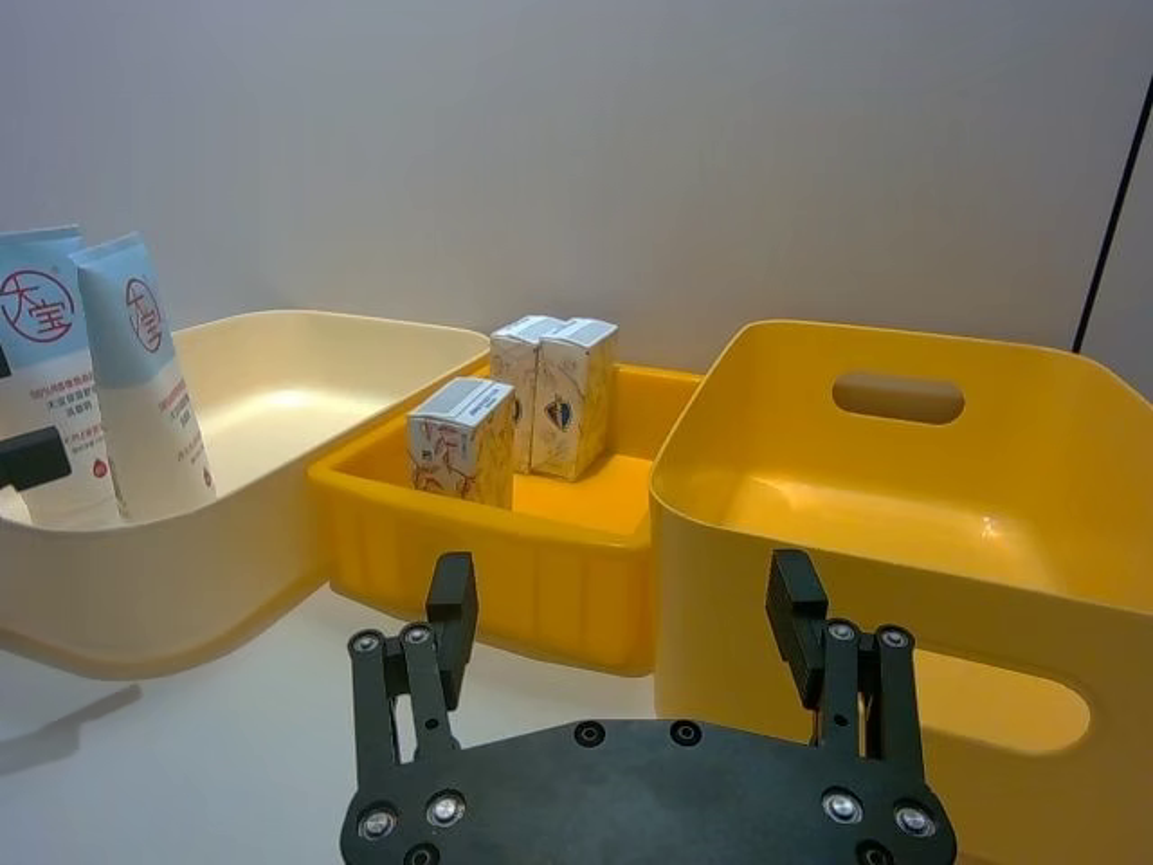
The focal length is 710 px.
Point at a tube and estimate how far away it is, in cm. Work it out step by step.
Position in the image: (163, 473)
Opposite edges: (98, 388), (178, 367)
Apparent size = √((178 - 98)² + (388 - 367)²) = 83 px
Real size ≈ 4.1 cm
Depth = focal length · real size / apparent size = 710 · 4.1 / 83 = 35.1 cm
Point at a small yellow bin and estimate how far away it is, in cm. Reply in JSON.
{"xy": [562, 559], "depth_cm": 30.5}
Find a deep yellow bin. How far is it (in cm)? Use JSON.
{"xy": [962, 482], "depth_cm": 46.2}
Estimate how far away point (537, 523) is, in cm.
30.8
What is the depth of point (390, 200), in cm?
56.3
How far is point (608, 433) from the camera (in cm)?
53.7
